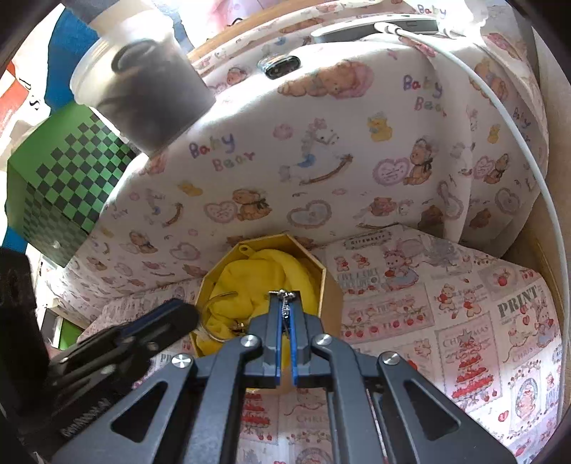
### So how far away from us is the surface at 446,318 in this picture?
4.8 inches

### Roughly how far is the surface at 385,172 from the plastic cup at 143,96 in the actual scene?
7.0 inches

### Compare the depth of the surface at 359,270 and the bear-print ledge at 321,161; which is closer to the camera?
the bear-print ledge at 321,161

